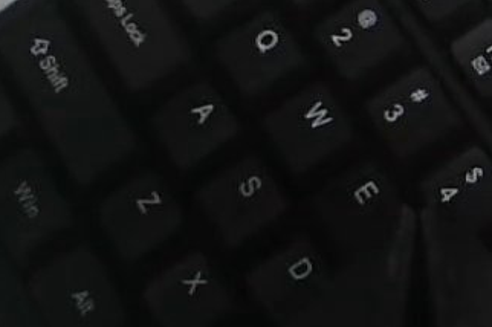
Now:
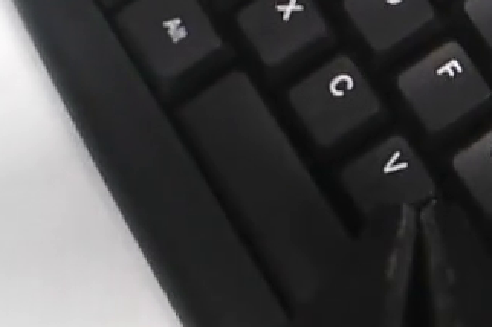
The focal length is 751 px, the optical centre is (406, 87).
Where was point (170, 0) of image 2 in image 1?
[78, 272]
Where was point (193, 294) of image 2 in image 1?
out of view
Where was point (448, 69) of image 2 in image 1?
out of view
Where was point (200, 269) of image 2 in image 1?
out of view
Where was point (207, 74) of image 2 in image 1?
out of view
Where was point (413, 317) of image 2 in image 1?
on the gripper
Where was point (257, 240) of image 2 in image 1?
out of view
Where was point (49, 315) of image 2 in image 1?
out of view
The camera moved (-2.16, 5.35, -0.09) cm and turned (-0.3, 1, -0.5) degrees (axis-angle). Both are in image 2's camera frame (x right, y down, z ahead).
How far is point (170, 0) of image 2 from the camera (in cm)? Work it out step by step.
Match in image 1: (78, 272)
Lens distortion: small
With the camera's turn undone = (78, 272) rotated by (0.3, -1, 0.5) degrees = (61, 266)
Shift in y = 266 - 0 = 266 px
Pixels from centre = 266 - 87 = 179 px
Depth = (focal length * move down - pixels from centre * move ahead) / shift = (751 * 5.35 - 179 * (-0.09)) / 266 = (4017.85 - (-16.11)) / 266 = 4033.96 / 266 = 15.2 cm
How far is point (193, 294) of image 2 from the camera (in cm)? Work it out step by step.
Match in image 1: out of view, so can't triangulate
Estimated depth: about 15.1 cm
